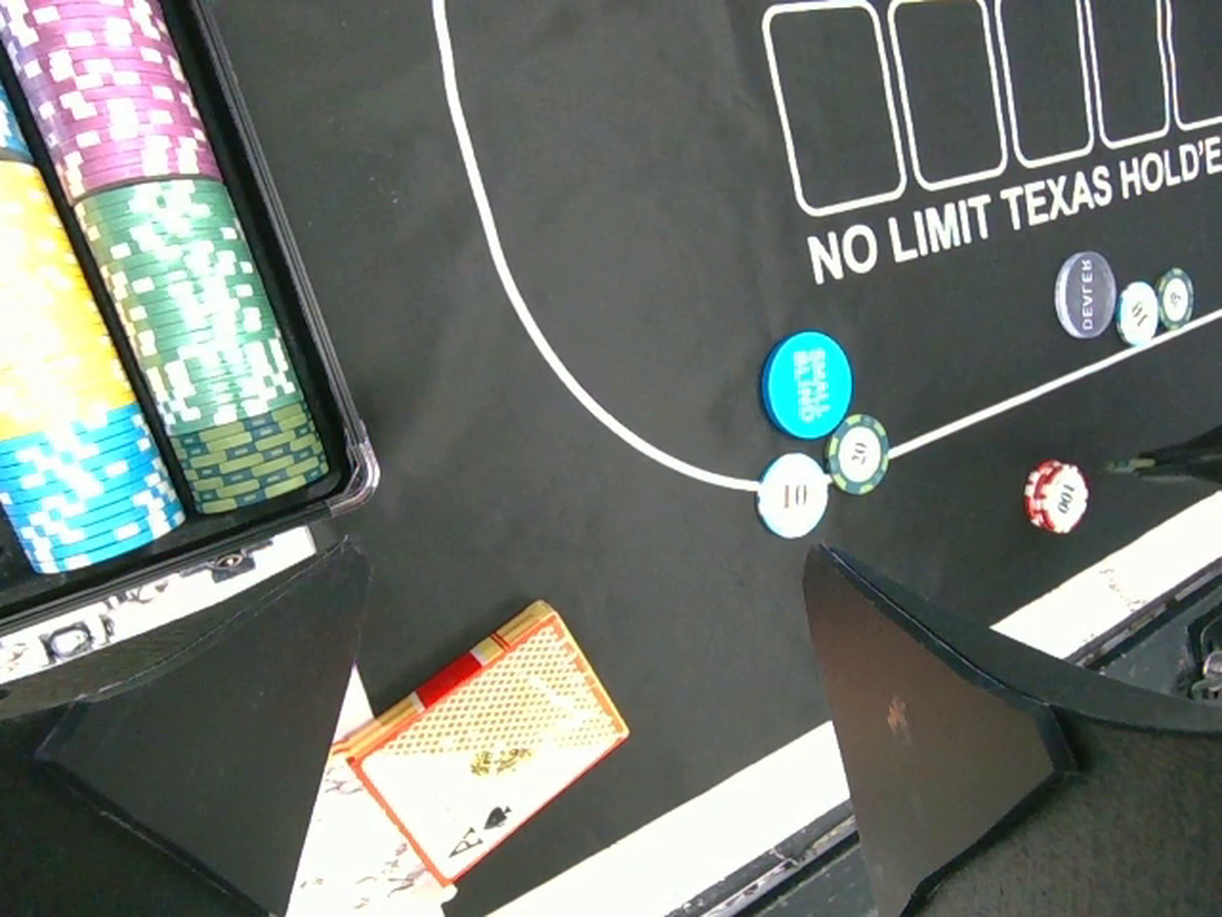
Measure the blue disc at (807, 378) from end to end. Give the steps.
Physical size: about 5.0 cm
Edges: (807, 333), (807, 438)
Size in the image = 438 - 333 = 105 px
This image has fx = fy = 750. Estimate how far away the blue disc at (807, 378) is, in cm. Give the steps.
Depth = focal length * physical size / size in the image = 750 * 5.0 / 105 = 35.7 cm
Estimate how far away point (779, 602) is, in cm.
36.4
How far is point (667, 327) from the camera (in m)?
0.325
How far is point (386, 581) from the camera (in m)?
0.282
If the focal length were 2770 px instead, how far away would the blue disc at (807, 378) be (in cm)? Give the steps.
Depth = focal length * physical size / size in the image = 2770 * 5.0 / 105 = 131.9 cm
